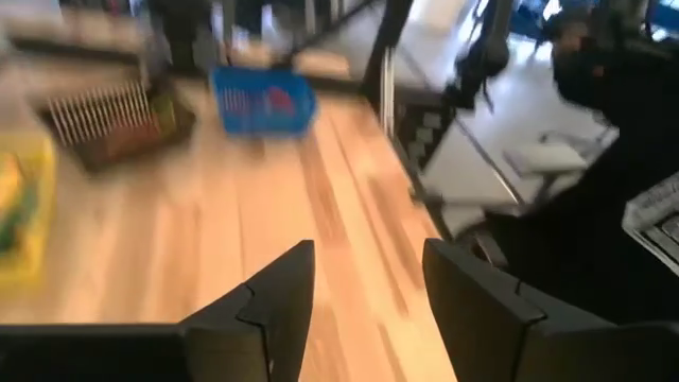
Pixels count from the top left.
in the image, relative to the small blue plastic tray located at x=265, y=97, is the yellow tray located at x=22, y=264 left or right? left
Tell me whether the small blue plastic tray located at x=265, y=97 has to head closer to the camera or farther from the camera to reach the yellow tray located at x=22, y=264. closer
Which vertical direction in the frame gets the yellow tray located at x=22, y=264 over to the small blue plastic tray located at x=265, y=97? up
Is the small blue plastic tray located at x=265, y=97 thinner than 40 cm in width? yep
